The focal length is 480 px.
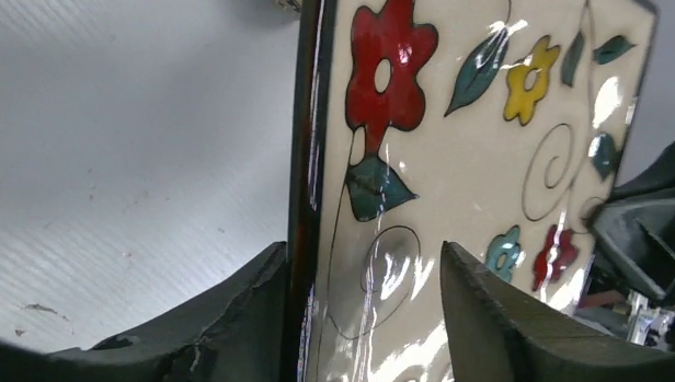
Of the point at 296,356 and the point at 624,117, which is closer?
the point at 296,356

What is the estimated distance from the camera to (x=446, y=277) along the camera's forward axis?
0.131 metres

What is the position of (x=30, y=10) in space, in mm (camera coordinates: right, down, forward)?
(-158, -93, 255)

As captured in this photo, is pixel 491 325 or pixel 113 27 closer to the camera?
pixel 491 325

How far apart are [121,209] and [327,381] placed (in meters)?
0.217

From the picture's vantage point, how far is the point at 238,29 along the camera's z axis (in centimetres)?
35.8

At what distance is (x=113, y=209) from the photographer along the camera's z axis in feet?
1.004

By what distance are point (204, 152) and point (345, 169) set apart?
0.797 ft

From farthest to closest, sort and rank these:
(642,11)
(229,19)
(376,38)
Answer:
(229,19)
(642,11)
(376,38)

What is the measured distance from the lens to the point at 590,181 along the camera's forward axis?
240 mm

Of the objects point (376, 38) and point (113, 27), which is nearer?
point (376, 38)

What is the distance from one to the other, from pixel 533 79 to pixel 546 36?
0.017 meters

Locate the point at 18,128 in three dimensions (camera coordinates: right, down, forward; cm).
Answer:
(-16.5, -3.2, 25.8)

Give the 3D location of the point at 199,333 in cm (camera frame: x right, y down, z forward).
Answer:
(-2.2, 2.3, 7.8)

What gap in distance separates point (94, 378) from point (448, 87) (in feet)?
0.428

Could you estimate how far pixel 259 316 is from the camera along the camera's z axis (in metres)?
0.096

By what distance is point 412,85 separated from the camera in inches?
5.51

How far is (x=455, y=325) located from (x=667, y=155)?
0.901ft

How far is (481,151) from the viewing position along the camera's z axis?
173 millimetres

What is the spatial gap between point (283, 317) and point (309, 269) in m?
0.015

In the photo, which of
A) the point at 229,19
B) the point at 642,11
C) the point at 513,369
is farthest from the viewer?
the point at 229,19

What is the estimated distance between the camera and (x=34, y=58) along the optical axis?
0.851ft

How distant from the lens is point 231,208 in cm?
37.8
